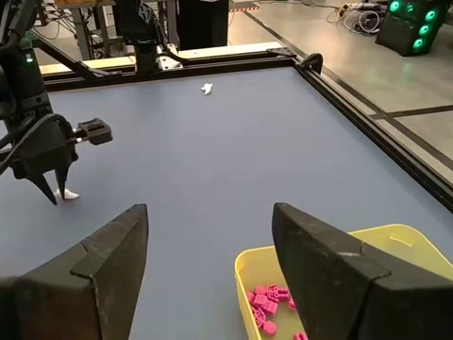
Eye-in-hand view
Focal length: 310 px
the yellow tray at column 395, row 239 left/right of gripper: right
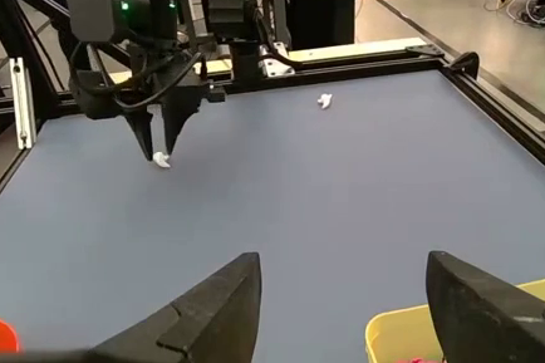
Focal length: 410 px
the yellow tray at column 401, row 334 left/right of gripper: right
